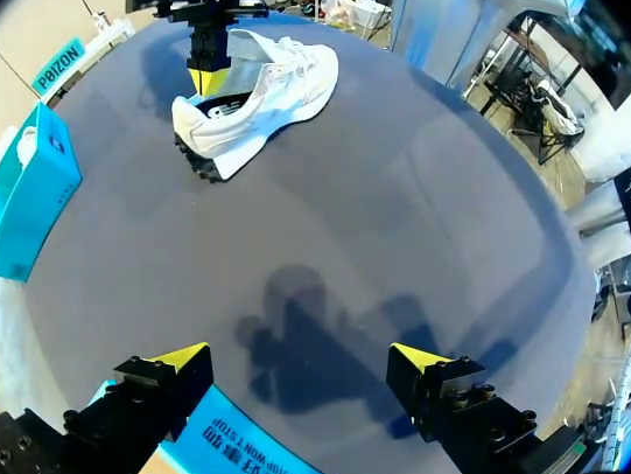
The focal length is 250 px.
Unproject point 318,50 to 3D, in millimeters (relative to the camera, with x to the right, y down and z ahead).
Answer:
(10, -293, 307)

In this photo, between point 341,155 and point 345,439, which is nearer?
point 345,439

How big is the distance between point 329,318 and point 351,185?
16.7 centimetres

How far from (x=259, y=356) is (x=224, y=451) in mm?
119

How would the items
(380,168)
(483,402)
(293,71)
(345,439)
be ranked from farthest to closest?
(380,168) → (293,71) → (345,439) → (483,402)

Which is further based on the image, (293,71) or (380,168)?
(380,168)

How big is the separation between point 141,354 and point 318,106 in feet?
1.42

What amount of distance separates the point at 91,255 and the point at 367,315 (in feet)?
1.40

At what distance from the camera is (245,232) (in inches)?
11.44

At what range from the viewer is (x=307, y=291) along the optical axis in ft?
0.90

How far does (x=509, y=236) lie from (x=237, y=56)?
18.38 inches

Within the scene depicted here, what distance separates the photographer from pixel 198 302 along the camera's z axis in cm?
26.5

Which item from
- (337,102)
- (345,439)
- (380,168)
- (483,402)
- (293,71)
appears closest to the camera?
(483,402)

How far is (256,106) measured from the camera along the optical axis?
0.819 ft

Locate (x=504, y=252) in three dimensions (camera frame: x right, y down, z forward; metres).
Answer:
(0.288, 0.018, 0.294)

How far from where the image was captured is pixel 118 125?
1.150 feet

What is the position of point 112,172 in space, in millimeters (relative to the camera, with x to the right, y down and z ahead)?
(-356, -124, 317)

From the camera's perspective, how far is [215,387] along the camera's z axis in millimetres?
234

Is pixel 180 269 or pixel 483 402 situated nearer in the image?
pixel 483 402

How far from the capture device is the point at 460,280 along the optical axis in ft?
0.92

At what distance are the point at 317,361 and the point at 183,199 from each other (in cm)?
27.1

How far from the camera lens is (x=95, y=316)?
24.8 centimetres

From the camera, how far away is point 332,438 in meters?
0.22
